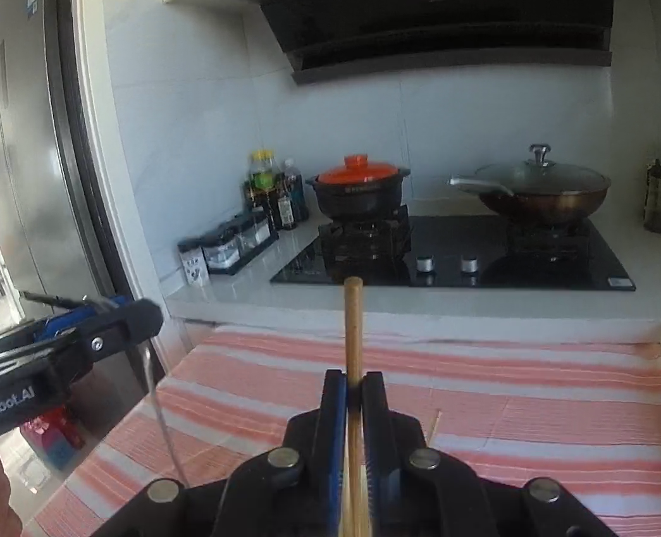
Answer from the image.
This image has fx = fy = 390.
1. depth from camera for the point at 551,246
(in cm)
Maybe 70.3 cm.
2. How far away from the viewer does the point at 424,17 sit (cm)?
I'd say 77.5 cm.
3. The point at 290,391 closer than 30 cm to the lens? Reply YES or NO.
NO
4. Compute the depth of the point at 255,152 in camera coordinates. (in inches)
Looks like 45.0 in.
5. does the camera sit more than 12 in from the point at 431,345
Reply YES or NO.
YES
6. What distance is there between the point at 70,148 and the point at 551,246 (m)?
Just about 1.034 m.
